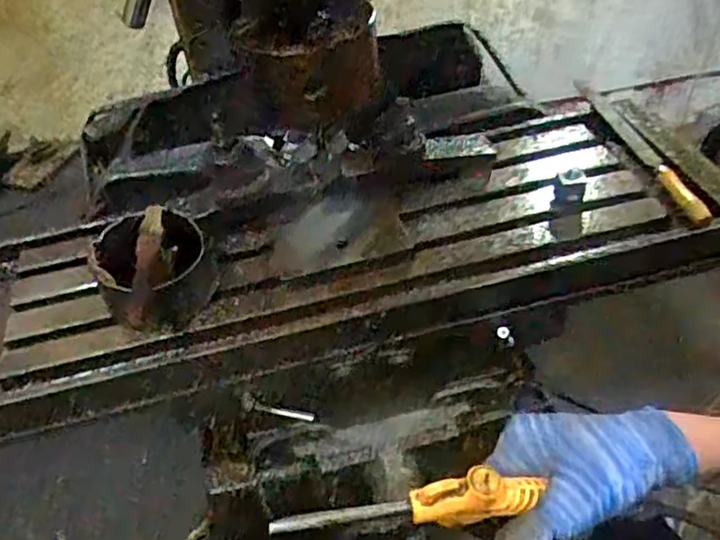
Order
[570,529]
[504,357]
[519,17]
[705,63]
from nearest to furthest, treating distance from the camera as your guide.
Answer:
[570,529], [504,357], [519,17], [705,63]

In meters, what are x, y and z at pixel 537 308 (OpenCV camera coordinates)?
(0.176, 0.039, 0.666)

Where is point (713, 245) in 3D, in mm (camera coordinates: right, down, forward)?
(348, -24, 666)

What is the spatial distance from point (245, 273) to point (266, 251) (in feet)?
0.104

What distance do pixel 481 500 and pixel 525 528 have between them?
0.029 meters

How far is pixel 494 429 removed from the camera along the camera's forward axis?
0.767 m

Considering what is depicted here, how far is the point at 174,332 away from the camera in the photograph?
0.599m

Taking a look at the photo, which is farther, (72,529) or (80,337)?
(72,529)

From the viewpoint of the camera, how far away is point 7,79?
1.757m

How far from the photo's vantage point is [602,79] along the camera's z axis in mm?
2081

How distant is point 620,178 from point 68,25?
1.449 metres

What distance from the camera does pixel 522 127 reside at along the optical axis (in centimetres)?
78.7

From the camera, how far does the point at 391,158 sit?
0.695 metres

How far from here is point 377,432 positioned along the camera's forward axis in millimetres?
716

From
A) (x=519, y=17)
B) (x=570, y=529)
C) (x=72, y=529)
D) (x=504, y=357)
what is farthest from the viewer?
(x=519, y=17)

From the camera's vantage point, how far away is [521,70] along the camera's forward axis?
201.8 centimetres

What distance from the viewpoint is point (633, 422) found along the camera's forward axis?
0.407 meters

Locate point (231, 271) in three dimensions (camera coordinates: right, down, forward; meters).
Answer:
(-0.129, 0.001, 0.668)

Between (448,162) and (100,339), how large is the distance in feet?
1.284

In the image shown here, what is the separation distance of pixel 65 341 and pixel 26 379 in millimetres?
47

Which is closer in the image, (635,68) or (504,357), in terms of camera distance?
(504,357)

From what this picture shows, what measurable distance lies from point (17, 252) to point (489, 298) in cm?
50.8

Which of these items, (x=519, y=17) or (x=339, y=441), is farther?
(x=519, y=17)
